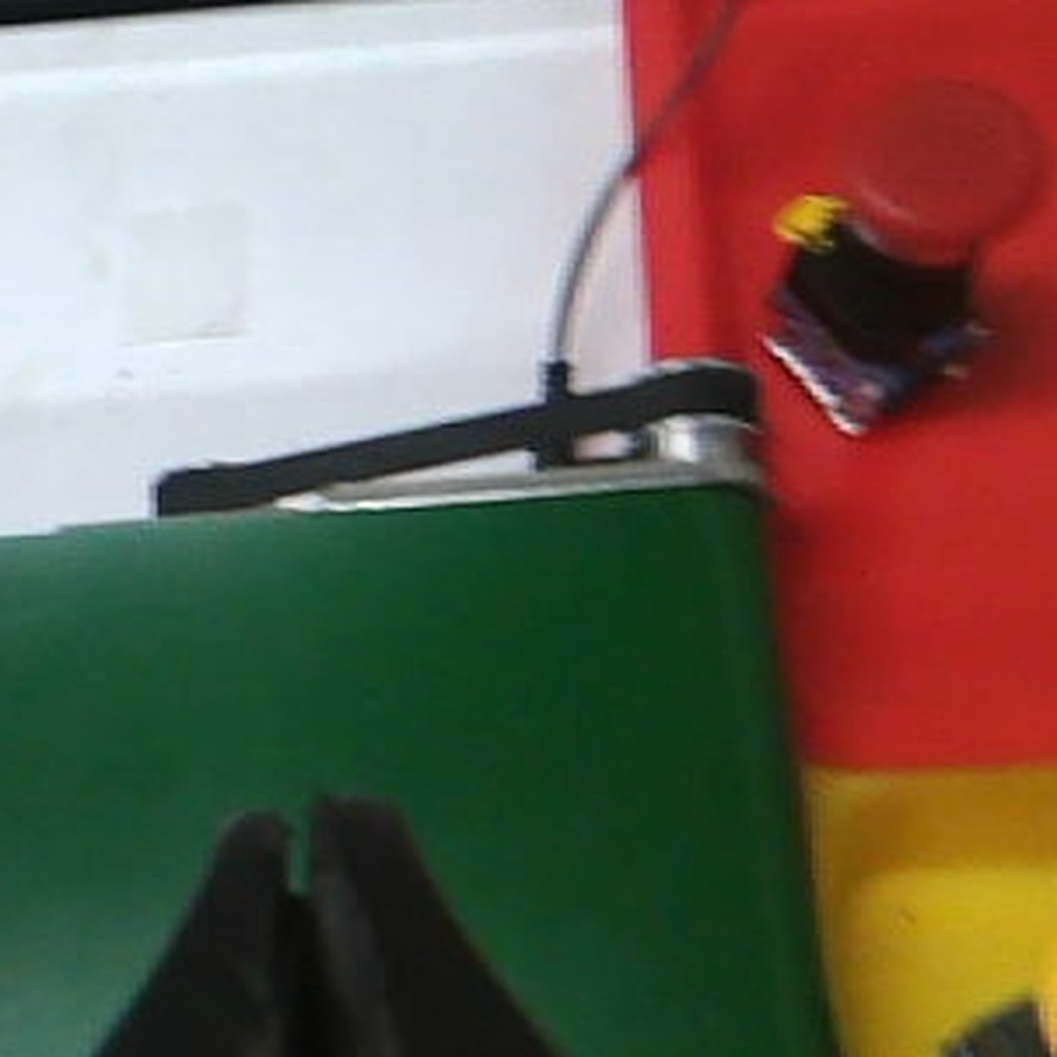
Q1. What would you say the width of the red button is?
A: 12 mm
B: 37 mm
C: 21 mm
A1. B

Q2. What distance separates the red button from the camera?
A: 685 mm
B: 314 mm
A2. B

